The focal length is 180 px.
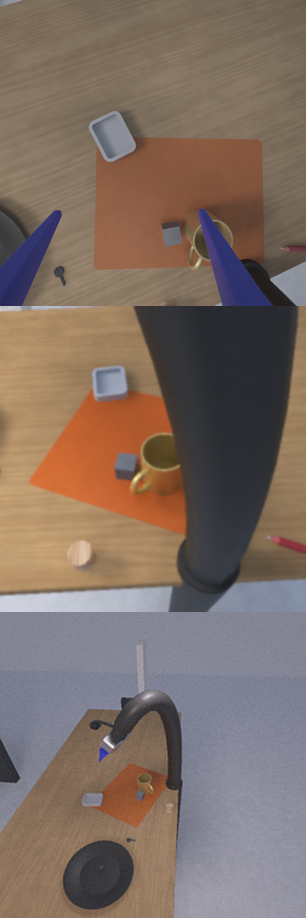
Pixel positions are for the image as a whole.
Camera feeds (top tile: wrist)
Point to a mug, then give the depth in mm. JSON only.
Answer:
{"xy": [190, 231], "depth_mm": 342}

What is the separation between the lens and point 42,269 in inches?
14.96

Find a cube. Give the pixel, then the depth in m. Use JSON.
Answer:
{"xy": [171, 233], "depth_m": 0.366}

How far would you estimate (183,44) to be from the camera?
0.424m

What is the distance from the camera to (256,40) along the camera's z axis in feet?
1.431

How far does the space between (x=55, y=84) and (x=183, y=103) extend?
0.287 meters

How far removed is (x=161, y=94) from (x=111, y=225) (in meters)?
0.310

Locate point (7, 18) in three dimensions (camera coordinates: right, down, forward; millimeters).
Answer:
(-318, -295, 401)

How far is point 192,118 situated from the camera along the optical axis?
0.416 meters

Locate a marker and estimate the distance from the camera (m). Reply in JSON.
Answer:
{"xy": [305, 248], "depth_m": 0.406}

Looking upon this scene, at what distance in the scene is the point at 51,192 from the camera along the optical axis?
38.9 cm

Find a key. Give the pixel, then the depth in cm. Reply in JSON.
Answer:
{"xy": [60, 273], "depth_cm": 37.8}

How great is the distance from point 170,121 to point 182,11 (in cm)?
26.5

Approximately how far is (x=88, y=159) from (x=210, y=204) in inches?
11.33

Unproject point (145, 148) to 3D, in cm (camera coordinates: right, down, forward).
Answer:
(-1.7, -1.1, 40.5)

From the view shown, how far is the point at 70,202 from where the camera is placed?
1.280ft

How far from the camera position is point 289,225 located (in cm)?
41.8

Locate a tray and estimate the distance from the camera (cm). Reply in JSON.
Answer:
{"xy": [112, 136], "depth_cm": 39.9}

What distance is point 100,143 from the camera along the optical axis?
390 mm
